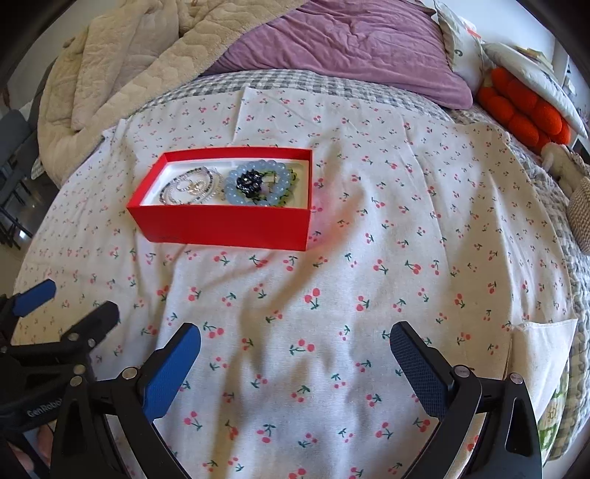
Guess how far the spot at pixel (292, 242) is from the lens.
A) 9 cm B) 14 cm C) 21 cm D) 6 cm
C)
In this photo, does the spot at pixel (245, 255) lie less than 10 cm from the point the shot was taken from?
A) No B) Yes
A)
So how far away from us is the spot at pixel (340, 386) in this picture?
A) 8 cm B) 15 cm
B)
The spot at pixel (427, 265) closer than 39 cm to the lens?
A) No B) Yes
B)
